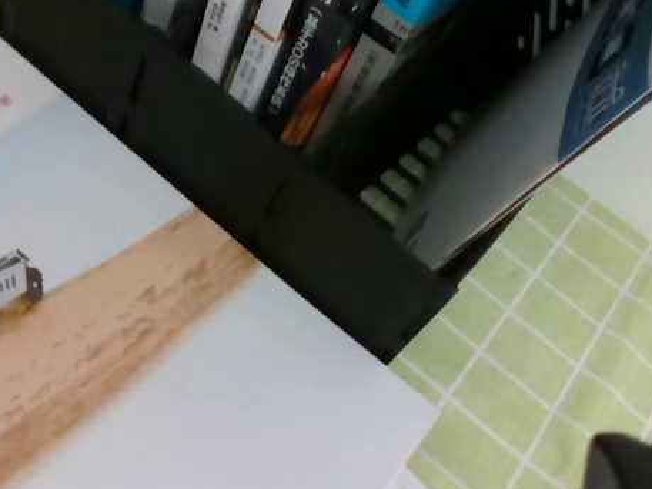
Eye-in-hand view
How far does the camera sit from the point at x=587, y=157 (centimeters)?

55.2 centimeters

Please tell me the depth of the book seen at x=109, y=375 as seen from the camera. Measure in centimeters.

32.7 centimeters

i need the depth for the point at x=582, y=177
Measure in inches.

22.1 inches

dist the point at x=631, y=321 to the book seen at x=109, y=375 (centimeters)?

31.6 centimeters

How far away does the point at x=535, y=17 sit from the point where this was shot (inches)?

21.4 inches

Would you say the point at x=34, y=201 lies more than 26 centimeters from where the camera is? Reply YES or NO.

YES

